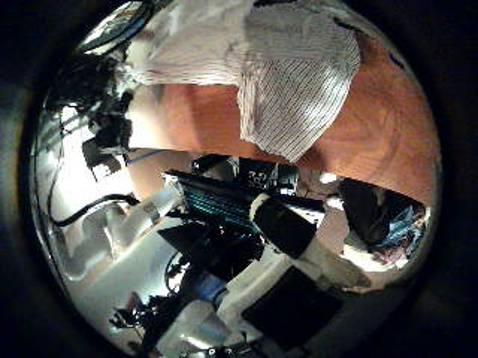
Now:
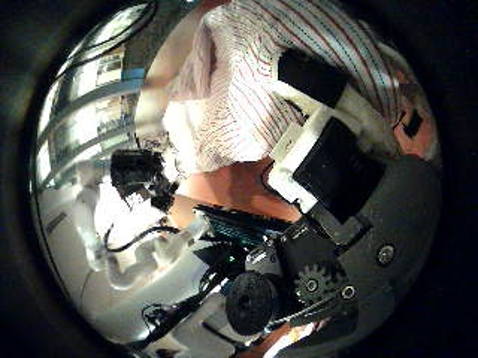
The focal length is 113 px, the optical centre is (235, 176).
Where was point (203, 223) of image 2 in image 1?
[175, 193]
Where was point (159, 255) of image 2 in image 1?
[112, 232]
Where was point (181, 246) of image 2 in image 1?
[143, 223]
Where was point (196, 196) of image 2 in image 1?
[172, 144]
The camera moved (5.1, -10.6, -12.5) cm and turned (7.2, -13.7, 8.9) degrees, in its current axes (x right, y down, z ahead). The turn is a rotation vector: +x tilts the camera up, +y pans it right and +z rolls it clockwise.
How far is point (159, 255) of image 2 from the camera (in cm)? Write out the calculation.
In image 1: (112, 232)
Lens distortion: too large to triangulate
Depth by eye ≈ 38.7 cm
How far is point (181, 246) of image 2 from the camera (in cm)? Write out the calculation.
In image 1: (143, 223)
Lens distortion: too large to triangulate
Depth by eye ≈ 46.2 cm
